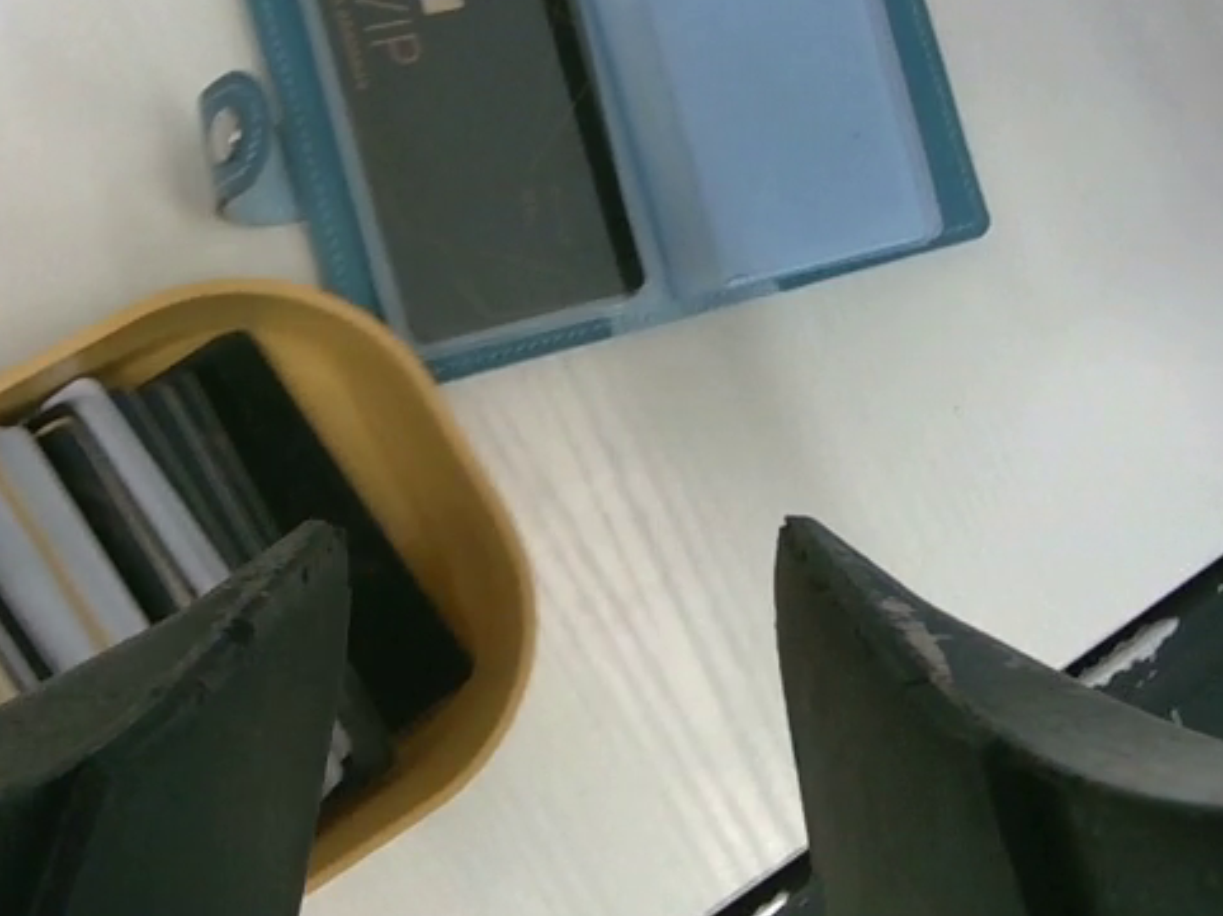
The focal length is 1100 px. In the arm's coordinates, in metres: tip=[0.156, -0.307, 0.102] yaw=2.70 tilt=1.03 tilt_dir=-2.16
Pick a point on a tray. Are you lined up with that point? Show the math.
Tray: at (465, 518)
Spot straight below the gripper: (495, 548)
Gap right in the image ≈ -0.004 m
Gap up in the image ≈ 0.006 m
Image right, in the arm's axes = (cos(yaw), sin(yaw)) = (cos(2.70), sin(2.70)) = (-0.904, 0.427)
Image up, in the arm's axes = (-sin(yaw), cos(yaw)) = (-0.427, -0.904)
Move = gap right * image right + gap up * image up = -0.004 * (-0.904, 0.427) + 0.006 * (-0.427, -0.904) = (0.001, -0.007) m
New position = tip + move = (0.156, -0.307) + (0.001, -0.007) = (0.157, -0.314) m
Length of the move = sqrt(0.001^2 + (-0.007)^2) = 0.007 m
Lined up (within 0.02 m)? 0.007 < 0.02, so yes
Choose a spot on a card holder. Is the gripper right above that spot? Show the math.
Card holder: at (765, 90)
Spot straight below the gripper: (495, 548)
Gap right in the image ≈ 0.067 m
Gap up in the image ≈ 0.105 m
Image right, in the arm's axes = (cos(yaw), sin(yaw)) = (cos(2.70), sin(2.70)) = (-0.904, 0.427)
Image up, in the arm's axes = (-sin(yaw), cos(yaw)) = (-0.427, -0.904)
Move = gap right * image right + gap up * image up = 0.067 * (-0.904, 0.427) + 0.105 * (-0.427, -0.904) = (-0.105, -0.066) m
New position = tip + move = (0.156, -0.307) + (-0.105, -0.066) = (0.051, -0.373) m
Length of the move = sqrt((-0.105)^2 + (-0.066)^2) = 0.124 m
Lined up (within 0.02 m)? 0.124 >= 0.02, so no
